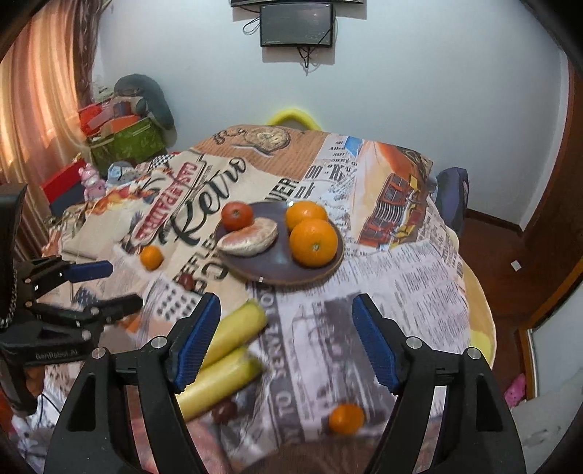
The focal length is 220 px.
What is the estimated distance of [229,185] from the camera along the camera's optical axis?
456 mm

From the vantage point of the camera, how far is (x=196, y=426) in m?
0.150

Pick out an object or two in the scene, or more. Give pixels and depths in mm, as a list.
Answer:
- peeled citrus (249, 237): 310 mm
- tomato (237, 216): 322 mm
- printed tablecloth (401, 284): 283 mm
- small dark red fruit (223, 410): 166 mm
- small orange (346, 418): 154 mm
- dark plate (276, 270): 296 mm

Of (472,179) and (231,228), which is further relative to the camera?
(472,179)

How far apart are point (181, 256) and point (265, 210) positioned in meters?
0.164

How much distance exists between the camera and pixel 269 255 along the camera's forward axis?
323mm

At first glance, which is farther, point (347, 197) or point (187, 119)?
point (187, 119)

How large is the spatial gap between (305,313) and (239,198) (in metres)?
0.276

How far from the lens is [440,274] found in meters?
0.290

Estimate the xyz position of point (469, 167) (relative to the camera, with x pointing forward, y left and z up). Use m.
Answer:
(1.094, -1.258, 0.505)

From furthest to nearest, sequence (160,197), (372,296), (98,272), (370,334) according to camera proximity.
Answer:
(160,197) → (372,296) → (98,272) → (370,334)

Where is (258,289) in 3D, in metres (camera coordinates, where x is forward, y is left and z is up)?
(0.284, 0.033, -0.061)

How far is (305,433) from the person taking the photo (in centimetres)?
15.9

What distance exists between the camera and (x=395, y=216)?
1.294 feet

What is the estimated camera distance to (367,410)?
173 mm

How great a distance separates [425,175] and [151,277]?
0.700 meters

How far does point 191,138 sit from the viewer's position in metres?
1.432

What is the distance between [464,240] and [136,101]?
2429mm
